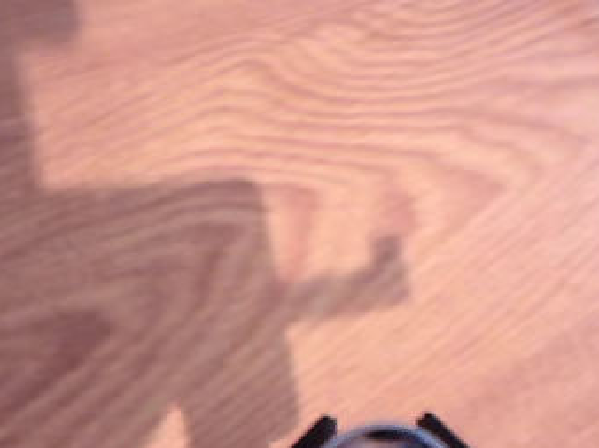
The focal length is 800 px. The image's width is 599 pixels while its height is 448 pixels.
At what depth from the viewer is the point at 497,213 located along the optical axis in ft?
0.781

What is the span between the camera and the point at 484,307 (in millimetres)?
233

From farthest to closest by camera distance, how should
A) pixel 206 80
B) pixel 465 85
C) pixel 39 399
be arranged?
pixel 465 85 > pixel 206 80 > pixel 39 399

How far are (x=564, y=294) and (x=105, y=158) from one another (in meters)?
0.141

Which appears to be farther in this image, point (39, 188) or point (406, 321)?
point (406, 321)

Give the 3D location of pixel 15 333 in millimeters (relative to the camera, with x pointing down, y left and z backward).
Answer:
(26, 66, -191)

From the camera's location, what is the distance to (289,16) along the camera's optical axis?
0.224 meters

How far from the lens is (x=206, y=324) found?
206 mm

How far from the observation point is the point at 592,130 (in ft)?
0.832

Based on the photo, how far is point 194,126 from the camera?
21.1 centimetres

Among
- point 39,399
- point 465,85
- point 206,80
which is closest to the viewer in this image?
point 39,399

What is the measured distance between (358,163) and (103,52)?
0.237 feet

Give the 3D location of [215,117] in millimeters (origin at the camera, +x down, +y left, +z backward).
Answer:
(-28, 22, -213)

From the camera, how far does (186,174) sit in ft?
0.686

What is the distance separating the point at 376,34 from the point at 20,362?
12.9 centimetres

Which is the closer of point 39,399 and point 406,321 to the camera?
point 39,399

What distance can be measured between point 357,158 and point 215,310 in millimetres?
59

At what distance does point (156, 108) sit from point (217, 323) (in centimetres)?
5.7

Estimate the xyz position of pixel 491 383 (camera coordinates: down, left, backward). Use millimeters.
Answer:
(47, -57, -231)

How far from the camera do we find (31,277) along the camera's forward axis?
0.636ft

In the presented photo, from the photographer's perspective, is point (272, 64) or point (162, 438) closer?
point (162, 438)

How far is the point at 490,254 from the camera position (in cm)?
23.6

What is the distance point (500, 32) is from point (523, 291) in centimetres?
8.0
